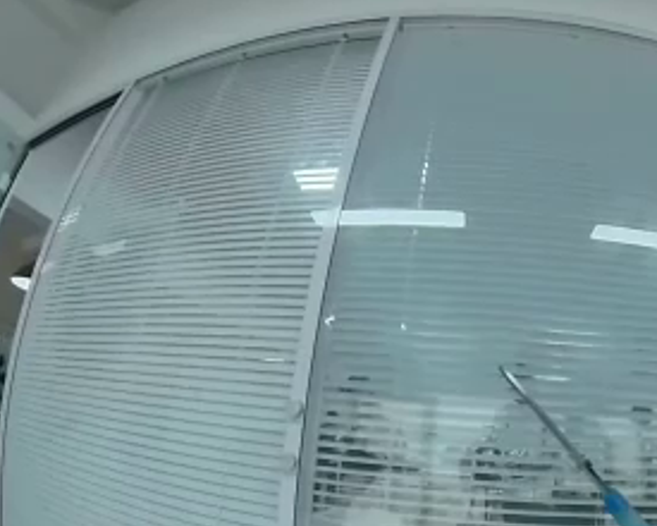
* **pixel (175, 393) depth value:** 77cm
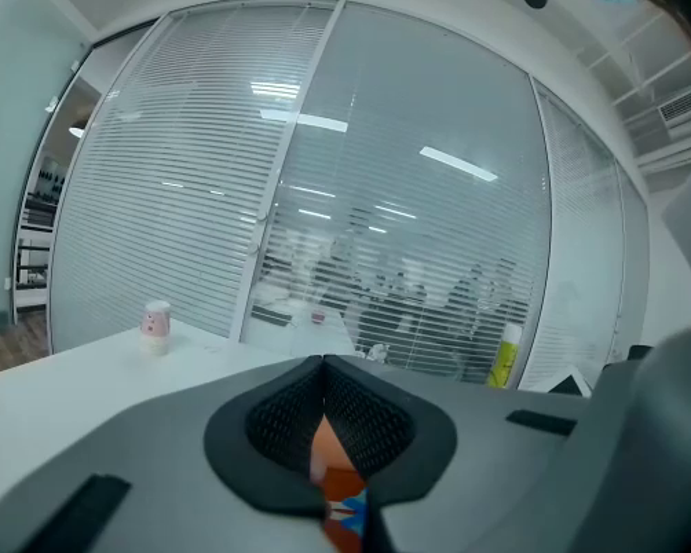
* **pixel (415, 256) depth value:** 62cm
